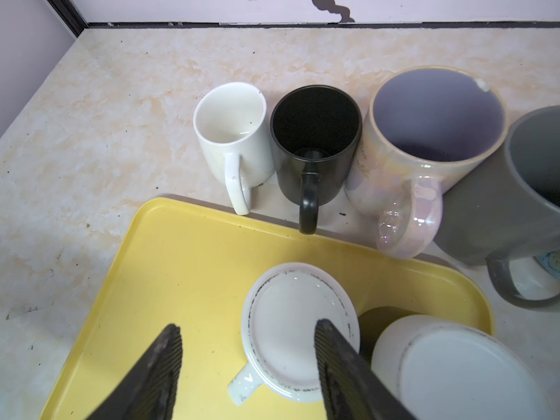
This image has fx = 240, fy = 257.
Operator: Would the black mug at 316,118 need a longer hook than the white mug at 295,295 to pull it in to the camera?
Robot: yes
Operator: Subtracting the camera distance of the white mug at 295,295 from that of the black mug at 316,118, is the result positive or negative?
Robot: positive
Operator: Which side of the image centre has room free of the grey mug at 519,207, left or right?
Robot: left
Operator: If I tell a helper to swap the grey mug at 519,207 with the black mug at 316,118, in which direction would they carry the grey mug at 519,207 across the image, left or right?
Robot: left
